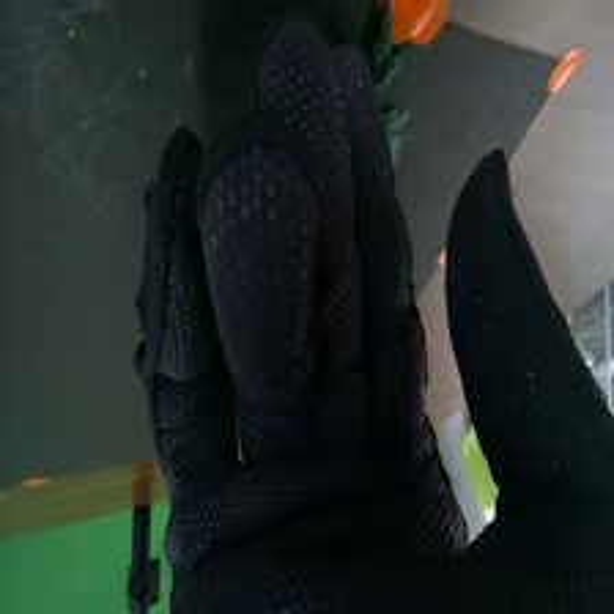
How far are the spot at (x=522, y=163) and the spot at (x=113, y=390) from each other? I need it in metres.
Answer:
approx 0.284 m
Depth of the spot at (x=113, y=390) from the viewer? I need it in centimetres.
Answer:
Around 23.0 cm.
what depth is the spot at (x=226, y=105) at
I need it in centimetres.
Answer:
The camera is 12.1 cm from the spot at (x=226, y=105).
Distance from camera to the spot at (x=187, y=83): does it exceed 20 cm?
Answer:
nope
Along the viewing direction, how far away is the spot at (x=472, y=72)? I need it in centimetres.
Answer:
I'd estimate 13.3 cm.
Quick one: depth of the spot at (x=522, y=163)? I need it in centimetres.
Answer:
Roughly 17.3 cm.
